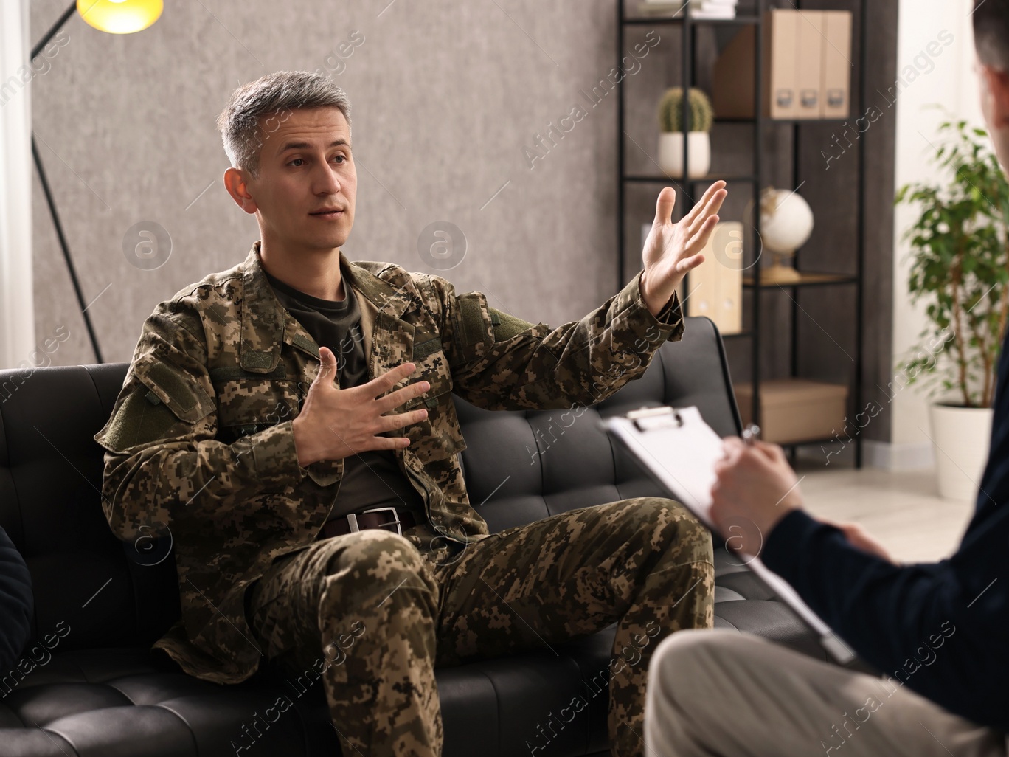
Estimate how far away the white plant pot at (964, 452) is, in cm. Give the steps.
Edge pixels: (961, 405), (951, 500)
Actual size ≈ 34.4 cm
Size in pixels = √((961 - 951)² + (500 - 405)²) = 96 px
Focal length ≈ 1190 px
Depth = focal length × actual size / size in pixels = 1190 × 34.4 / 96 = 426.4 cm
